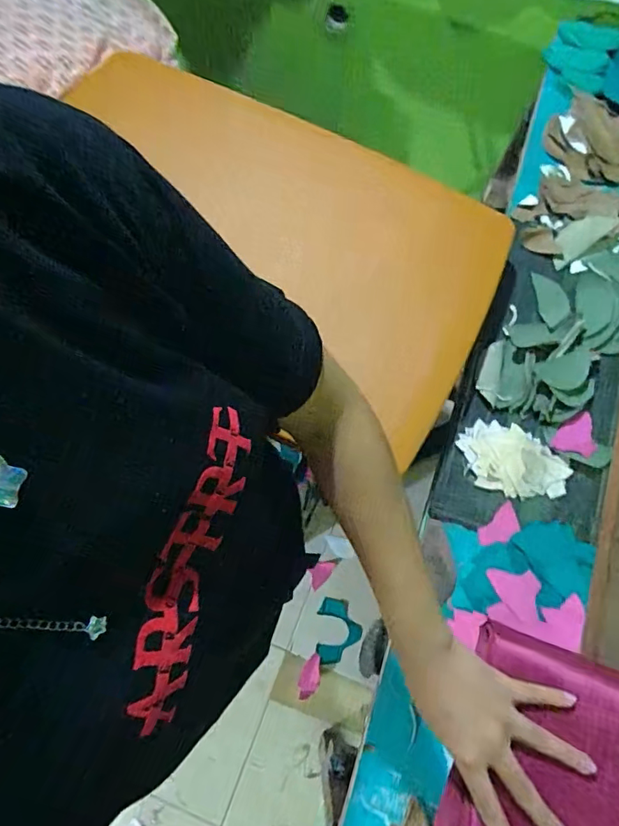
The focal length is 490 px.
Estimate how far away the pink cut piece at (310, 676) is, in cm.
125.3
